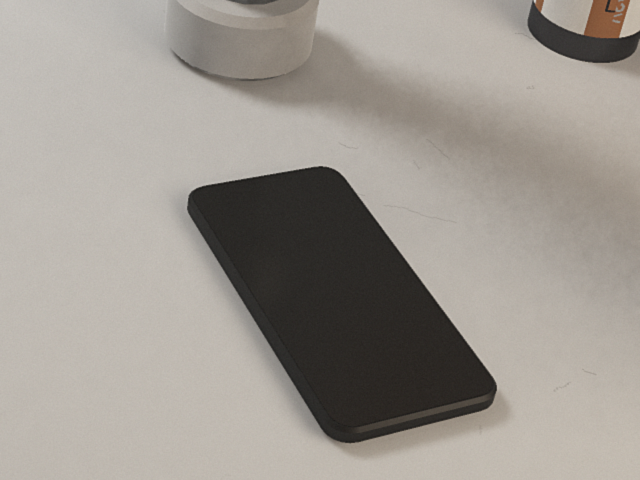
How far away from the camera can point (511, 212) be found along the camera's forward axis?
0.704 m

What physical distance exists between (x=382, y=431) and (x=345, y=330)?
5.0 cm

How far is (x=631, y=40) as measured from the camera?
813 millimetres

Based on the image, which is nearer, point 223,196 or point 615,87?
point 223,196

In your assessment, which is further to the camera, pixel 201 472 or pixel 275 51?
pixel 275 51

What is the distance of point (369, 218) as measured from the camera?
2.207ft

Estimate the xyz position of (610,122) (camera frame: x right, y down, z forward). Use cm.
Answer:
(14.0, -5.7, 77.2)

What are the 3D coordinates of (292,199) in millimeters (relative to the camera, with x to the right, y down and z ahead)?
(-12, -17, 675)

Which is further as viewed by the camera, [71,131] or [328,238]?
[71,131]

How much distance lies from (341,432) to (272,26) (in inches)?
9.17

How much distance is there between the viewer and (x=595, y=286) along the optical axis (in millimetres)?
672

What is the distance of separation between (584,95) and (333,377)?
0.853ft

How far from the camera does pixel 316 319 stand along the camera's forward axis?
619 millimetres

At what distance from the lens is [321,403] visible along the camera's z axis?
0.583 meters

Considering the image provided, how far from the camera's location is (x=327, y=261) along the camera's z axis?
647 mm

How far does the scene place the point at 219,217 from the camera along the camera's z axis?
0.659m

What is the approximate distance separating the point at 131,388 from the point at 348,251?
11.6 cm
